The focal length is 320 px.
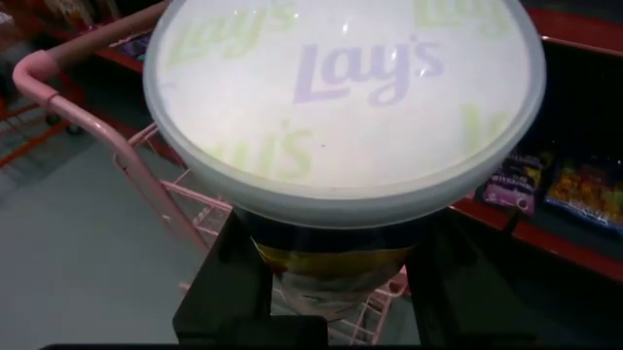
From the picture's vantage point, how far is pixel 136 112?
1.63 m

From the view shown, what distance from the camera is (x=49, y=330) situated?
1043 mm

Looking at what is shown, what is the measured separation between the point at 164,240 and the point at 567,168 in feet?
4.30

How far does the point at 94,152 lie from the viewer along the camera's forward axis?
1.55 metres

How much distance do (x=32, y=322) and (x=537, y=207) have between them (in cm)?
154.6

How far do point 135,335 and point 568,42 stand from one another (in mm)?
1309

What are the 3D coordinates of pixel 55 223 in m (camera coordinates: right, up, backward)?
(-1.062, -0.162, -1.303)

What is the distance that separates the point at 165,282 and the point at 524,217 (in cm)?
112.6

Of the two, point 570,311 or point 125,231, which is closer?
point 570,311

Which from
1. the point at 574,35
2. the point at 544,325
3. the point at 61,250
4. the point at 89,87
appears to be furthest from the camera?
the point at 89,87

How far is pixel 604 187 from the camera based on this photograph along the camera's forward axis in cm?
74.2

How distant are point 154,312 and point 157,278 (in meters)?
0.12

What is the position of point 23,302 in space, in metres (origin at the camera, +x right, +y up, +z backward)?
(-1.004, -0.412, -1.101)

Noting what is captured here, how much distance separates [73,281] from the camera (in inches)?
45.18

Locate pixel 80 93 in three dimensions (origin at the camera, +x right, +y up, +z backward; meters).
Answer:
(-1.295, 0.501, -1.748)

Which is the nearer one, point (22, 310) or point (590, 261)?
point (590, 261)

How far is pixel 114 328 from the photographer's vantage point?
104.4 centimetres

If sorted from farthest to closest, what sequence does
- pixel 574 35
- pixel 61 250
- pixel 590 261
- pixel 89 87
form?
pixel 89 87 > pixel 61 250 > pixel 590 261 > pixel 574 35

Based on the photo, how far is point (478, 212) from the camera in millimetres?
751

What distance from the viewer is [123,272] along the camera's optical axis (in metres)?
1.17

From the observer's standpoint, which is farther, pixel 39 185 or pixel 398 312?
pixel 39 185

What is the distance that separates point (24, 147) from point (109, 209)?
520mm

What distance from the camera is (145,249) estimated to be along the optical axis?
1219 millimetres
